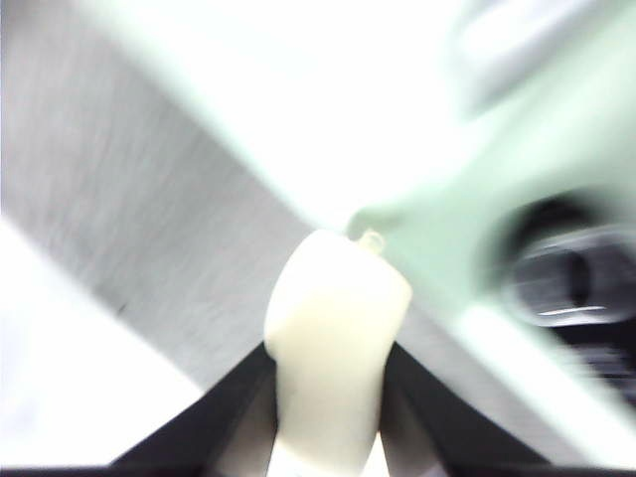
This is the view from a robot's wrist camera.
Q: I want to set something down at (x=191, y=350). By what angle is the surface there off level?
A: approximately 0 deg
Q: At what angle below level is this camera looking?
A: approximately 72 deg
